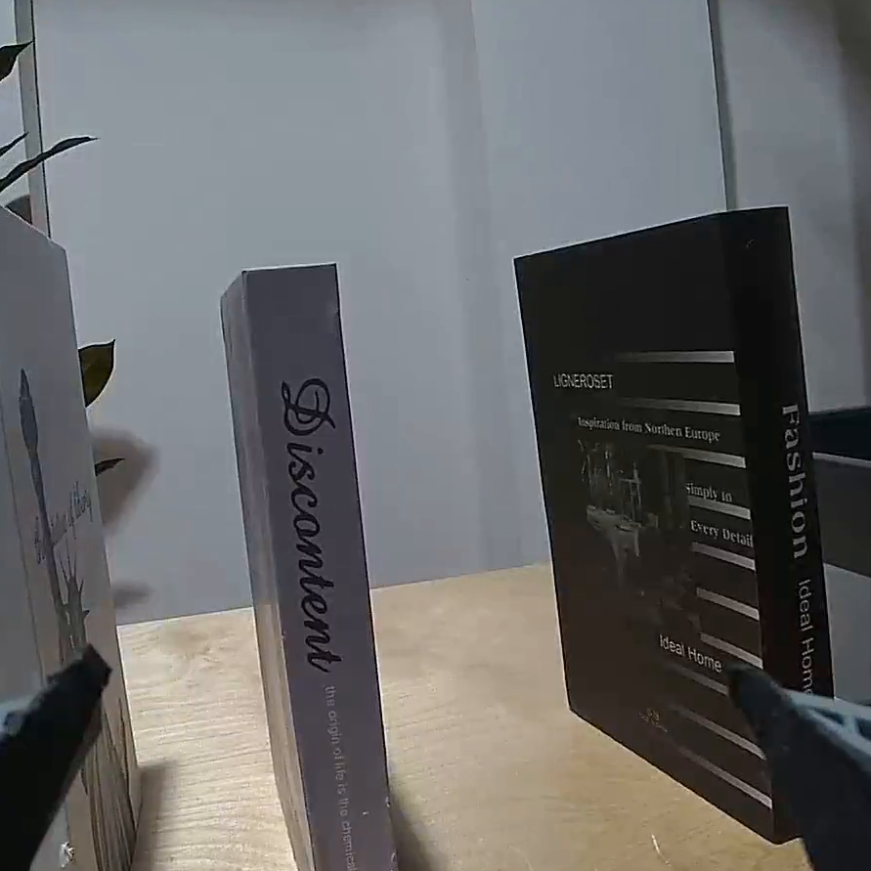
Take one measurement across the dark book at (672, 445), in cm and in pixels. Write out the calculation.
True size: about 24.5 cm
Endpoints: (650, 228), (709, 798)
Size in the image = sqrt((709 - 650)^2 + (798 - 228)^2) = 573 px
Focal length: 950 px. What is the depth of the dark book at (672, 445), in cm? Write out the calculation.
Distance = focal length * true size / size in the image = 950 * 24.5 / 573 = 40.6 cm
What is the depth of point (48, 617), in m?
0.311
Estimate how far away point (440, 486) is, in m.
1.928
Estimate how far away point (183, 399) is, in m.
1.803
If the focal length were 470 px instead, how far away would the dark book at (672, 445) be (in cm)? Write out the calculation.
Distance = focal length * true size / size in the image = 470 * 24.5 / 573 = 20.1 cm
